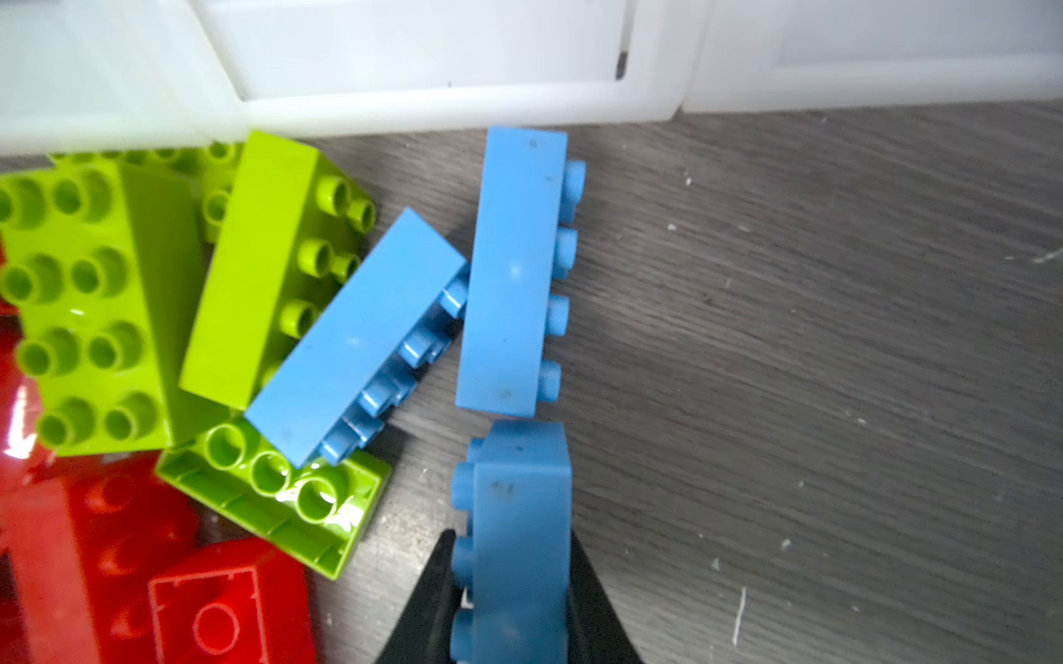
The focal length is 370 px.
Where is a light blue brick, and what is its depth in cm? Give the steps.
Pixel: (511, 487)
Endpoints: (455, 542), (569, 542)
Size in the image = 569 - 455 = 114 px
Physical size ≈ 2.3 cm
Depth = focal length * physical size / size in the image = 370 * 2.3 / 114 = 7.5 cm
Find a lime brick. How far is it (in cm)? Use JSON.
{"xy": [300, 215], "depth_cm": 9.3}
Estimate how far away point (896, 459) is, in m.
0.11
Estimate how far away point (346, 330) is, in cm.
9.1
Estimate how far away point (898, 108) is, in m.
0.11
